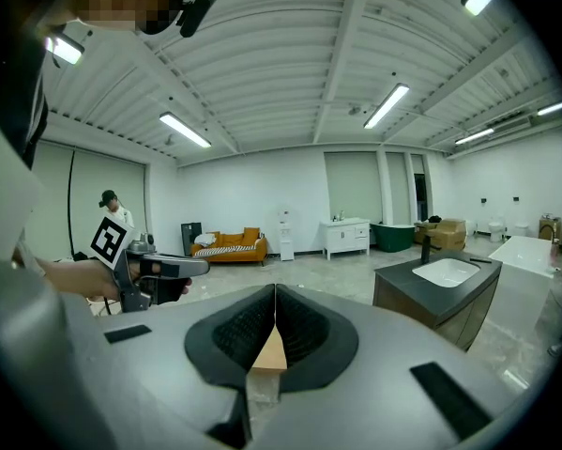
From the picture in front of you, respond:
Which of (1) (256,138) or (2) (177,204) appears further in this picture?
(2) (177,204)

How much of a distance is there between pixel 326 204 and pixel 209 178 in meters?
3.160

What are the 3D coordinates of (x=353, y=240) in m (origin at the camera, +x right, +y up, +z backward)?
(1.602, -0.366, -2.961)

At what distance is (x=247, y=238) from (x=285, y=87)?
3.084 metres

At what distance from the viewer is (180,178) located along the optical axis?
3474mm

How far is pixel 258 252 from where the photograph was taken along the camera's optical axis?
9.903ft

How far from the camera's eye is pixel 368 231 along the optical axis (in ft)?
9.565

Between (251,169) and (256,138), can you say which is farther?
(251,169)

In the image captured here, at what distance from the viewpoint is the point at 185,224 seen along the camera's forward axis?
3.261 m

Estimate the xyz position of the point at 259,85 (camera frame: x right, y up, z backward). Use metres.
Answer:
(-0.288, 1.907, -1.415)

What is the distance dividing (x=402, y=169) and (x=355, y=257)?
3.004 metres

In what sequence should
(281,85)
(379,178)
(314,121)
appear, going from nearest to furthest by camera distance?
(281,85)
(314,121)
(379,178)

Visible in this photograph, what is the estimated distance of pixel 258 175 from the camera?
3.401m

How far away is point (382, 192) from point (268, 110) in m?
3.418

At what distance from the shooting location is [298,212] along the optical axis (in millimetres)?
3449

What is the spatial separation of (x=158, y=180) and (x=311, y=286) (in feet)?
13.421

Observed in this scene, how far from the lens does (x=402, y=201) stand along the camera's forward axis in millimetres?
3304

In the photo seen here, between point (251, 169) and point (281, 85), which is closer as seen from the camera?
point (281, 85)

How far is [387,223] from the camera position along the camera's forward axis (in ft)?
10.757

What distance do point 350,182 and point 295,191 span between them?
1.495m

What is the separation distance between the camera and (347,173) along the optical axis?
3.378 metres

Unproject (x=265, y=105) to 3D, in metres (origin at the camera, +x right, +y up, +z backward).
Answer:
(-0.238, 1.942, -1.865)

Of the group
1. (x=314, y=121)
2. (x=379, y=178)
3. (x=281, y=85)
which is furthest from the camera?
(x=379, y=178)
